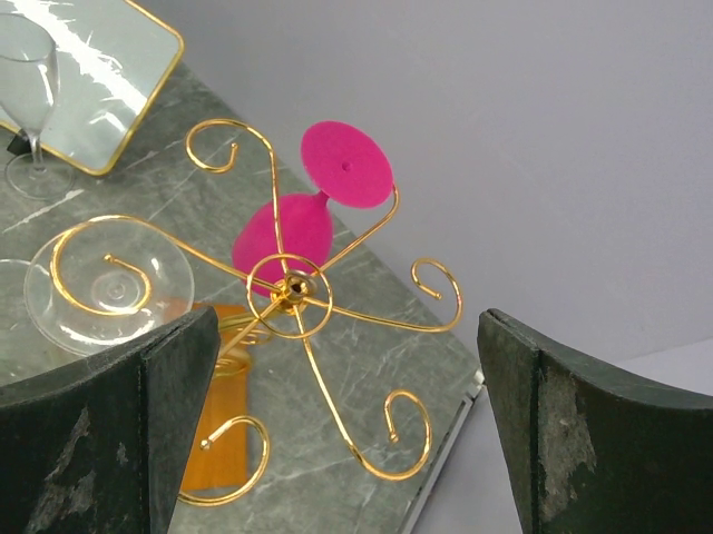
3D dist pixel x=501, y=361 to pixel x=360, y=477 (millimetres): 522
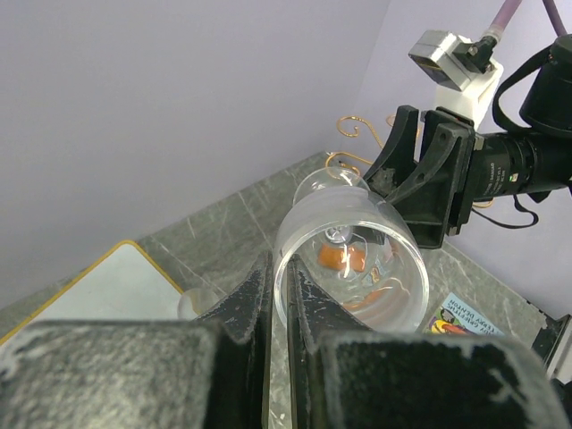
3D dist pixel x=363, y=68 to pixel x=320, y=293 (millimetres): 920
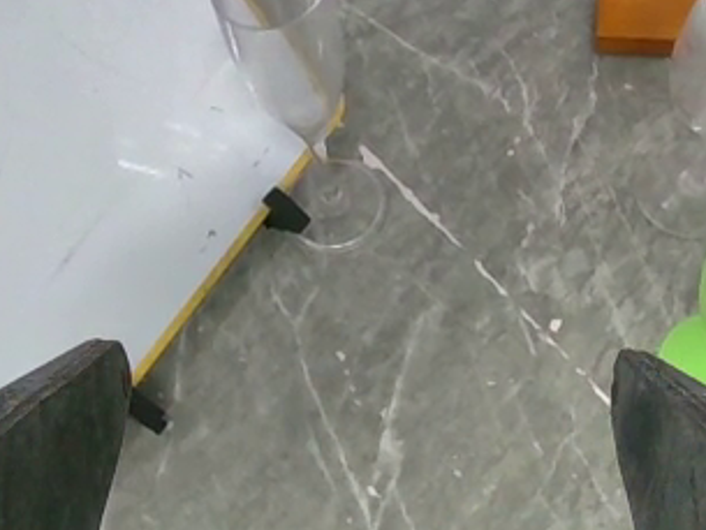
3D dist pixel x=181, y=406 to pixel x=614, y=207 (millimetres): 292
